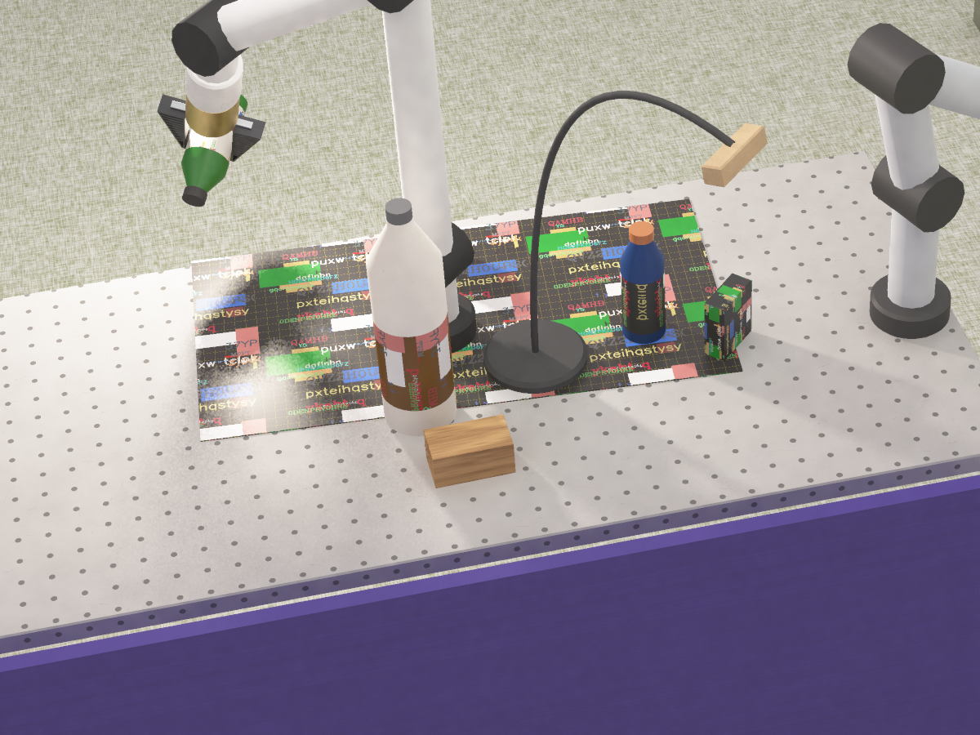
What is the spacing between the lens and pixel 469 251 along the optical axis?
298.4cm

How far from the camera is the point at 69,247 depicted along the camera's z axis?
431.2 centimetres

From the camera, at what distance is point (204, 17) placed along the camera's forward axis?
281.5cm

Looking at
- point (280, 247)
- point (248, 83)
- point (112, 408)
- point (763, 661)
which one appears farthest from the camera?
point (248, 83)

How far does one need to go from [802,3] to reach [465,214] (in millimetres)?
899

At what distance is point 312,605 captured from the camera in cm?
257.8

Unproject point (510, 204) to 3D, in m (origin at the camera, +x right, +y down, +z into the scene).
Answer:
(0.035, -0.288, 4.328)

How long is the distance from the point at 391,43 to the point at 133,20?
220.7cm

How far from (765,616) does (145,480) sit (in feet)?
2.457

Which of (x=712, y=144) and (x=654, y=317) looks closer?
(x=654, y=317)

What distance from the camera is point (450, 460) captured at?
9.282ft

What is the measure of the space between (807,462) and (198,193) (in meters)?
0.837

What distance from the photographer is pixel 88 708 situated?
8.510ft

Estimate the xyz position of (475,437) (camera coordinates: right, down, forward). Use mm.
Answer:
(-17, 81, 2848)

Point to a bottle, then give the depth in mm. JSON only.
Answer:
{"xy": [643, 286], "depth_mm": 2962}

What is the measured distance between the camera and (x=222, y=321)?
3106 millimetres

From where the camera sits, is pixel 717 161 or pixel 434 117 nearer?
pixel 717 161

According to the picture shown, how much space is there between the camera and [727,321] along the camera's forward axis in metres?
2.953
